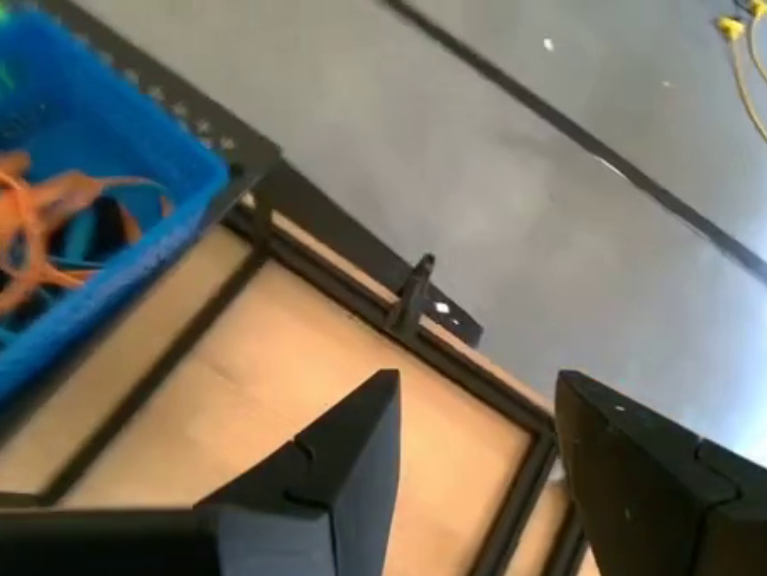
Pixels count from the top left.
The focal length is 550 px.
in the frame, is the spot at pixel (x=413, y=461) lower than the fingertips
yes
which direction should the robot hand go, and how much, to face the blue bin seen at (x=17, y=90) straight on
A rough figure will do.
left 20 centimetres / up 6 centimetres
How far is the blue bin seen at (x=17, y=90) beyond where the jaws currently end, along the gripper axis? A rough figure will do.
around 17 centimetres
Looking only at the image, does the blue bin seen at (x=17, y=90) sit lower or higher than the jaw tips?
higher
